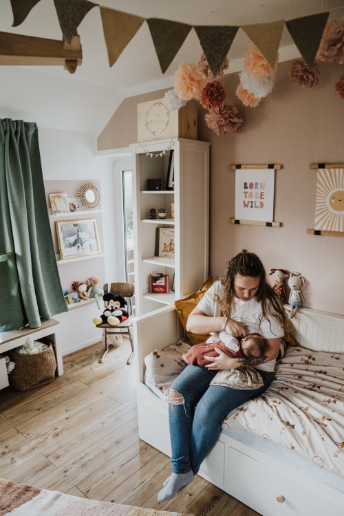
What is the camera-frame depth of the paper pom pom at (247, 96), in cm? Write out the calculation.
Edge pixels: (236, 89), (258, 105)
Actual span parallel to the image plane ≈ 16.8 cm
Apparent span = √((258 − 236)² + (105 − 89)²) = 27 px
Focal length ≈ 360 px
Distance from the camera = focal length × actual span / apparent span = 360 × 16.8 / 27 = 224.0 cm
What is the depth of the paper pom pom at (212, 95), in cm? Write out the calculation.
Edge pixels: (213, 80), (213, 109)
Actual span parallel to the image plane ≈ 18.5 cm
Apparent span = 109 − 80 = 29 px
Distance from the camera = focal length × actual span / apparent span = 360 × 18.5 / 29 = 229.7 cm
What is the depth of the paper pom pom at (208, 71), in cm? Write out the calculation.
Edge pixels: (197, 65), (229, 65)
Actual span parallel to the image plane ≈ 18.4 cm
Apparent span = 229 − 197 = 32 px
Distance from the camera = focal length × actual span / apparent span = 360 × 18.4 / 32 = 207.0 cm
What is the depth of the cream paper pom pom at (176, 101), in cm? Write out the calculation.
Edge pixels: (165, 92), (181, 107)
Actual span parallel to the image plane ≈ 14.2 cm
Apparent span = √((181 − 165)² + (107 − 92)²) = 22 px
Distance from the camera = focal length × actual span / apparent span = 360 × 14.2 / 22 = 232.4 cm
